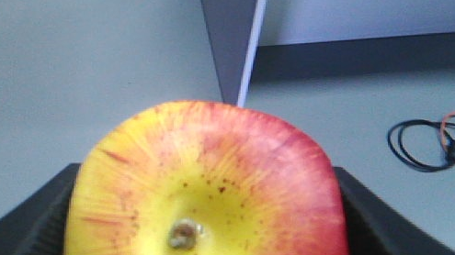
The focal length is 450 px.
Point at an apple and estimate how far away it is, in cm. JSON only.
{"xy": [205, 214], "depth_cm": 9.5}
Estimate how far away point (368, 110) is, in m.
1.438
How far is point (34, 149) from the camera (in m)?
1.277
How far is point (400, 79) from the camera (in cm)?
152.7
